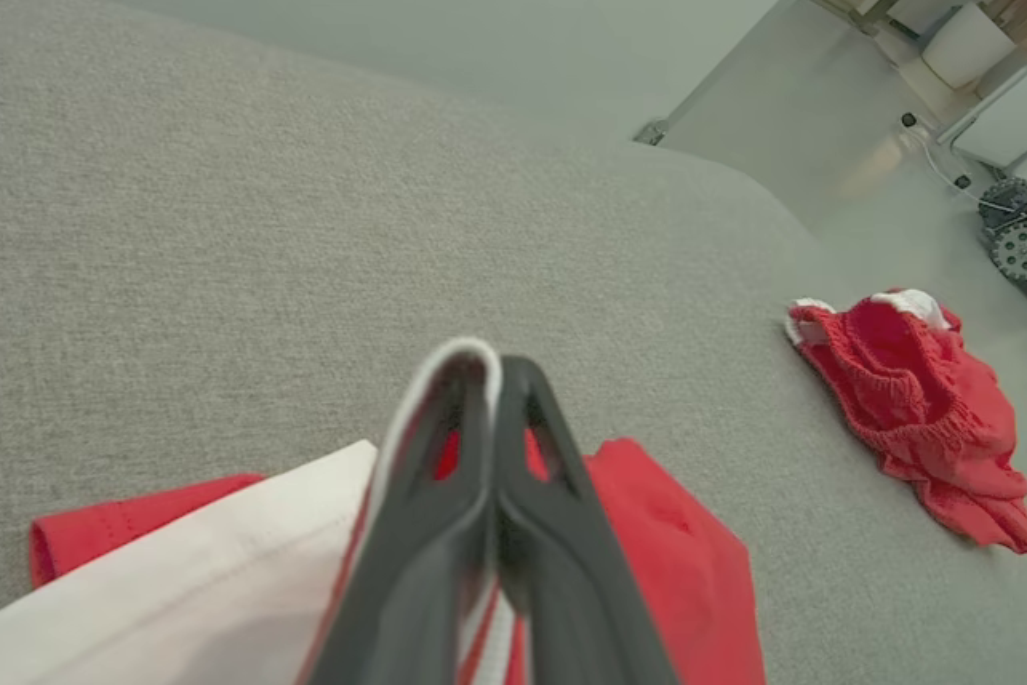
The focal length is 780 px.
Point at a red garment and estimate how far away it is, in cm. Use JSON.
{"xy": [922, 399], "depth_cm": 40.4}
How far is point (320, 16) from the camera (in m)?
0.66
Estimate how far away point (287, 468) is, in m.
0.22
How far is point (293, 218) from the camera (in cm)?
28.5
